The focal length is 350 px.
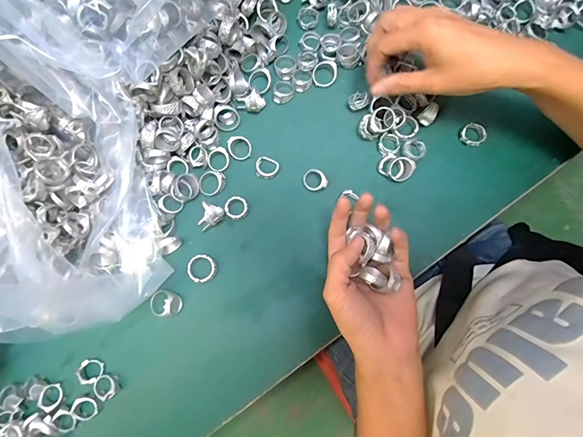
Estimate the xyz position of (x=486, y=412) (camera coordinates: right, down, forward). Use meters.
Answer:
(0.114, 0.113, 0.208)

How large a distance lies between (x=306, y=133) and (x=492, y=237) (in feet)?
0.962

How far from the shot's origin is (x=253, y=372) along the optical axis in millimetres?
325

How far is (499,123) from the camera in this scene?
359mm

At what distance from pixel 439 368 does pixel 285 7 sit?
408 mm

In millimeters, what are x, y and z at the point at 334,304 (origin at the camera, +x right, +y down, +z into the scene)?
(34, 67, 279)

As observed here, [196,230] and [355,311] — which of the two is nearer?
[355,311]

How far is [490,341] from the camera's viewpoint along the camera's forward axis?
250 mm

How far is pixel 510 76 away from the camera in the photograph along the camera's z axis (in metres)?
0.274

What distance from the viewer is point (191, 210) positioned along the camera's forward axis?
35.7cm

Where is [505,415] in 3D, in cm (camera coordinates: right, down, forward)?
(12.0, 11.0, 20.0)

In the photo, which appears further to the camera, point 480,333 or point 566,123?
point 566,123

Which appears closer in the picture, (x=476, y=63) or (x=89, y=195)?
(x=476, y=63)

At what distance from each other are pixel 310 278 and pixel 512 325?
0.537 ft

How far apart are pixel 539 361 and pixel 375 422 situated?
131 millimetres

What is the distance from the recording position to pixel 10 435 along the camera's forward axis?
0.301 meters

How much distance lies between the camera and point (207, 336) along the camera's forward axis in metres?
0.336

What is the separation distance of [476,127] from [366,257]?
0.190 metres

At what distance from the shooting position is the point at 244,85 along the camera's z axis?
1.228ft

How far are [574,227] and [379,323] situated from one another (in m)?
1.127

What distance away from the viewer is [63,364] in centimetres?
33.1
